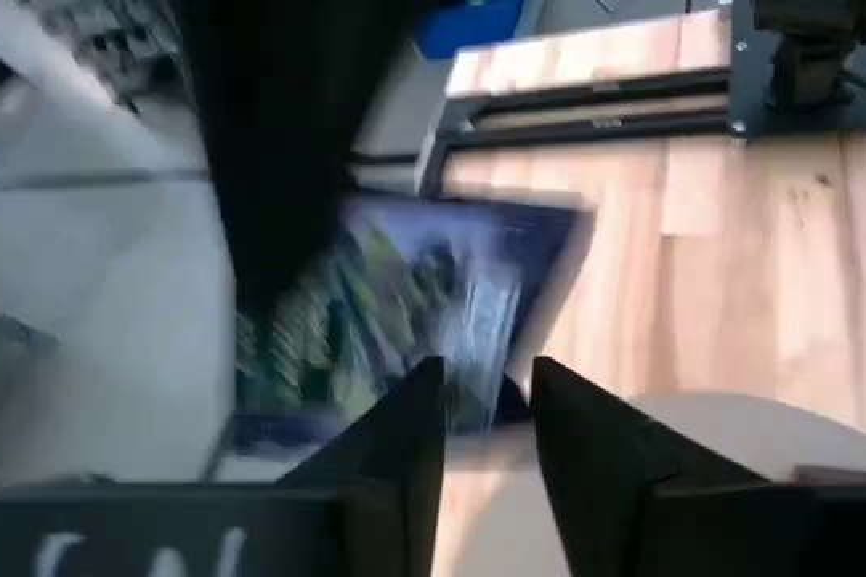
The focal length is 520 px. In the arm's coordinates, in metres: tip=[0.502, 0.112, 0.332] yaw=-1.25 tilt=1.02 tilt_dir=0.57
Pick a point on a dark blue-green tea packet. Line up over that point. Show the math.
Dark blue-green tea packet: at (406, 305)
Going straight down, the gripper lands: below the picture
Error right in the picture ~ -0.014 m
Error up in the picture ~ 0.016 m
Picture right, in the arm's axes = (cos(yaw), sin(yaw)) = (cos(-1.25), sin(-1.25)) = (0.315, -0.949)
Picture up, in the arm's axes = (-sin(yaw), cos(yaw)) = (0.949, 0.315)
Move = error right * picture right + error up * picture up = -0.014 * (0.315, -0.949) + 0.016 * (0.949, 0.315) = (0.011, 0.018) m
Goal = tip + move = (0.502, 0.112) + (0.011, 0.018) = (0.513, 0.130) m
Length of the move = sqrt(0.011**2 + 0.018**2) = 0.021 m
Lined up before moving (within 0.02 m)? 0.021 >= 0.02, so no
